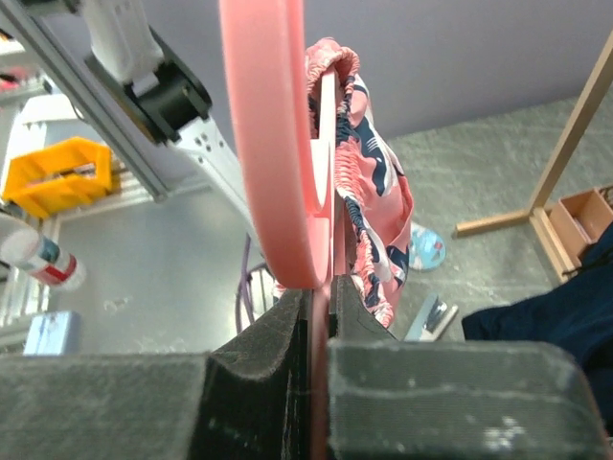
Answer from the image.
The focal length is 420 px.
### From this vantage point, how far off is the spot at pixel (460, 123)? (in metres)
Estimated at 0.845 metres.

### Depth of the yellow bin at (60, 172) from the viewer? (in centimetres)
Looks like 92.4 centimetres.

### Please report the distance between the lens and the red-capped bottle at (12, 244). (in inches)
Looks like 26.5 inches.

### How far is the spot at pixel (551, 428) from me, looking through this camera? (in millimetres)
Looks like 28 millimetres.

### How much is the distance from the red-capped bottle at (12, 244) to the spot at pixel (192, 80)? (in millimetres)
395 millimetres

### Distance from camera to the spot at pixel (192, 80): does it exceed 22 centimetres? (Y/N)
Y

